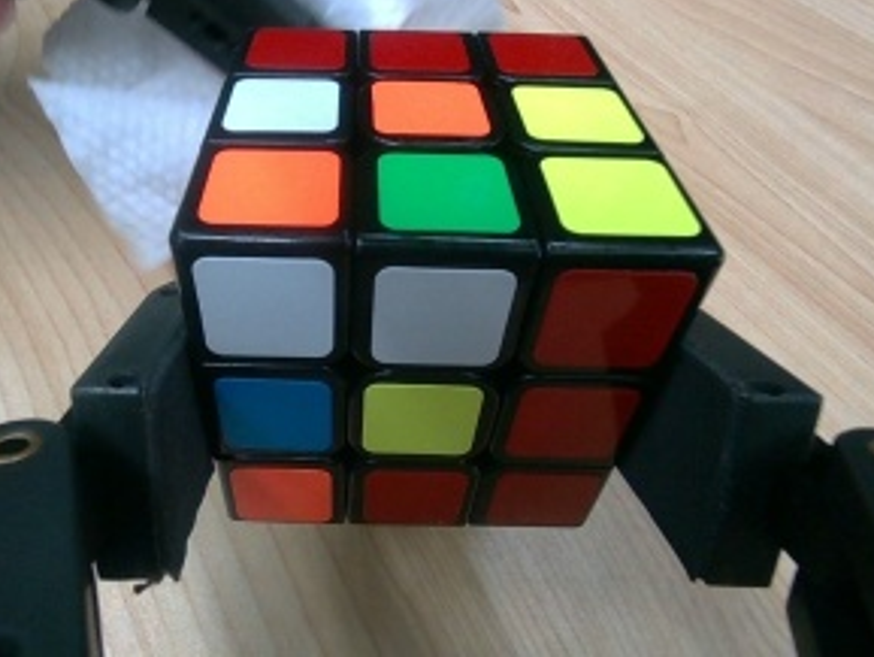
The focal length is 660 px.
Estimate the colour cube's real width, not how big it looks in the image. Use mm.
52mm

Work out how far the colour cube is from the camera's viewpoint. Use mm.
61mm

